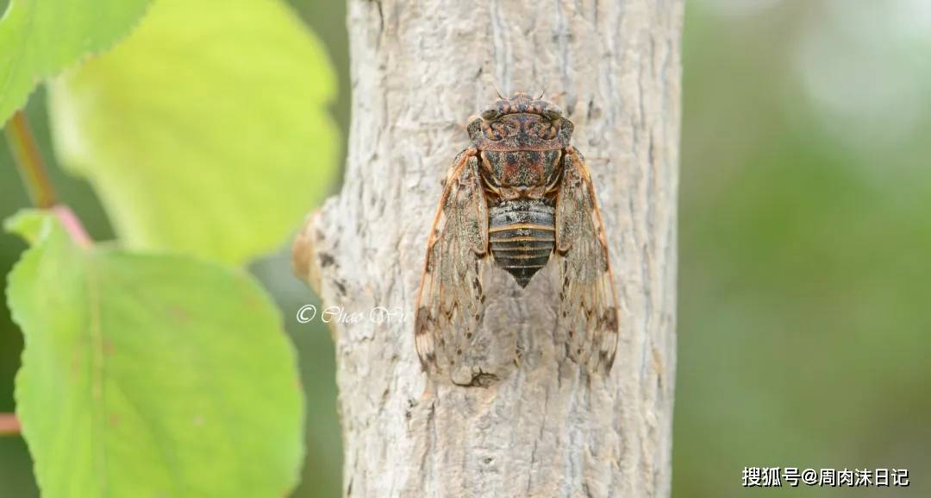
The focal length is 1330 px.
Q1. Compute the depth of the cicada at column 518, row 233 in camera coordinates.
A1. ~165 millimetres.

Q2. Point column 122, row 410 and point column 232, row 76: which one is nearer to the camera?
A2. Point column 122, row 410.

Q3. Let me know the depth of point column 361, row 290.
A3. ~163 millimetres.

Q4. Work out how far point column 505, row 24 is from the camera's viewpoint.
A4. ~160 millimetres.

